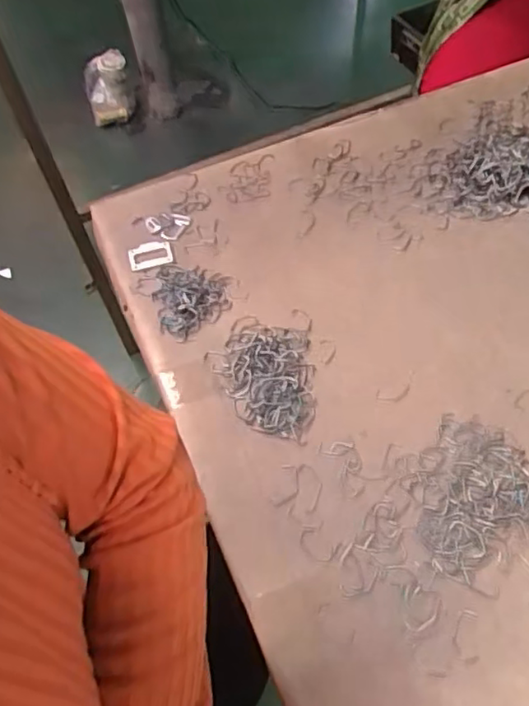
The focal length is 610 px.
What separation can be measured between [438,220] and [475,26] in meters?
0.572

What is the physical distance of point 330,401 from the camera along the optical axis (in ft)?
1.951

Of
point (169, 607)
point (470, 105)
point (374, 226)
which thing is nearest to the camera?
point (169, 607)

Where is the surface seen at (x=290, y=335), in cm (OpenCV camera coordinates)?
(2.7, -1.8, 63.8)

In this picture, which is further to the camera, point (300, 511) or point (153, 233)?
point (153, 233)

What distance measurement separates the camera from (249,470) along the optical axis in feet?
1.847

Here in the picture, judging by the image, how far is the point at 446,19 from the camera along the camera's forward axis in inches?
42.88

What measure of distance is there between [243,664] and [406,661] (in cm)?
51.3

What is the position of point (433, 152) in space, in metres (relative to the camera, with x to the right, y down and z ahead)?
(0.218, -0.257, 0.784)

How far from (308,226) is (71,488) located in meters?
0.497

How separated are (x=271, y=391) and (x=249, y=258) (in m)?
0.187

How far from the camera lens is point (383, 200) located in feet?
2.464

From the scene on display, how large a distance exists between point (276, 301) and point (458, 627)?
361 millimetres

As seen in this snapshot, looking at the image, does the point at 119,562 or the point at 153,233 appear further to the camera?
the point at 153,233

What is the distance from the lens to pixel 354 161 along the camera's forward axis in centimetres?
78.7

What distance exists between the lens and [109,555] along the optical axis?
315mm

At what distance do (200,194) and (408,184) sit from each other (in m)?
0.261

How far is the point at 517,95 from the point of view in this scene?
842mm

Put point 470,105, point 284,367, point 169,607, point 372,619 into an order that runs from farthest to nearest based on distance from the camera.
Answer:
point 470,105 > point 284,367 > point 372,619 > point 169,607

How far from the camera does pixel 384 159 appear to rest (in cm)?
78.6

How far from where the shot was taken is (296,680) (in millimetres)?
462

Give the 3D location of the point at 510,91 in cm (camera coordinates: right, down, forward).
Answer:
(34.2, -36.3, 84.9)

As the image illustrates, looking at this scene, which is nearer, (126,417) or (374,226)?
(126,417)
